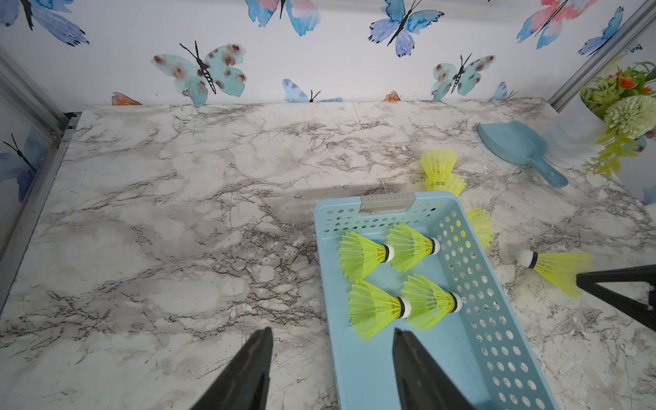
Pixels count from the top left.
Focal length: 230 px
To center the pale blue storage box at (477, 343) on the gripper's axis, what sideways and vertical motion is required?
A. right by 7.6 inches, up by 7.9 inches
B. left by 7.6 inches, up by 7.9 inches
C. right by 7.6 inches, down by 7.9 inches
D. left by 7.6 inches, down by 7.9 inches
C.
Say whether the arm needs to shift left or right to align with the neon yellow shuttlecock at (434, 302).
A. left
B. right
B.
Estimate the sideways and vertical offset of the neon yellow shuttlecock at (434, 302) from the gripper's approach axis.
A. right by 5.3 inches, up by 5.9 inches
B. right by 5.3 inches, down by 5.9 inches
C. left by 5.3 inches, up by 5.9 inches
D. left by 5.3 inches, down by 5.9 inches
B.
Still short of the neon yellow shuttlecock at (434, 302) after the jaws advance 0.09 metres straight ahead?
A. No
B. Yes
B.
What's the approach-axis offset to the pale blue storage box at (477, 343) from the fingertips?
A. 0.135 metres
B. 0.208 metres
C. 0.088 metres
A.
